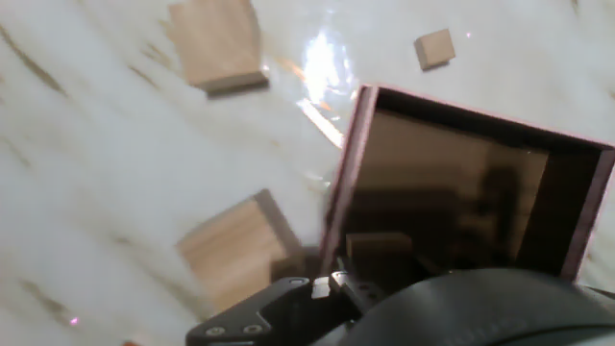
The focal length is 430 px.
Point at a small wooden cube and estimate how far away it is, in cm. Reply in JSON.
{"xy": [434, 43], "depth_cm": 29.3}
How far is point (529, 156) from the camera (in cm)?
31.6
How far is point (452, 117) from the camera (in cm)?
28.0
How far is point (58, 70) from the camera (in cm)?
32.3
